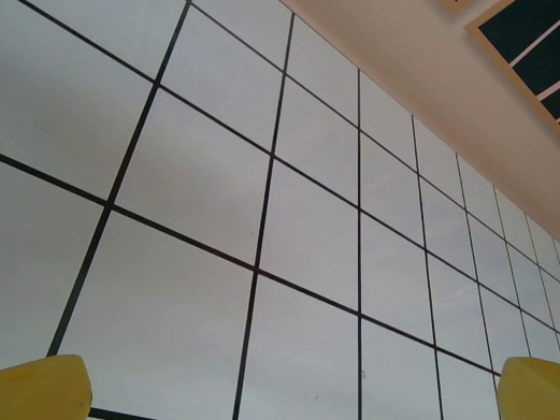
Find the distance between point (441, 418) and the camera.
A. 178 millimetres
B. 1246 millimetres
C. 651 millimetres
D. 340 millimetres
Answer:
D.
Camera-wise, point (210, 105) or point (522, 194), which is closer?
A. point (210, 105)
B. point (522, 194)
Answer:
A.
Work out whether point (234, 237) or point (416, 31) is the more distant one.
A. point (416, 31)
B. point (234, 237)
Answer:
A.
